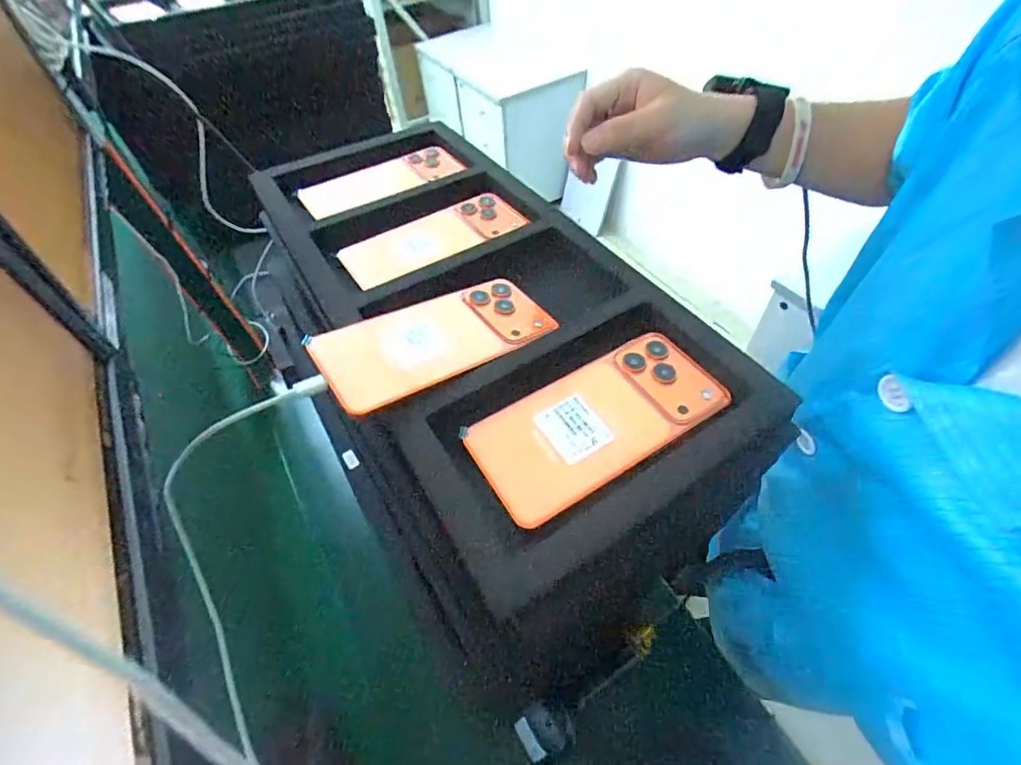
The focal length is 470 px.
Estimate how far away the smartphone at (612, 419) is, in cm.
29.5
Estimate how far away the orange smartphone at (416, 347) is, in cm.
32.4
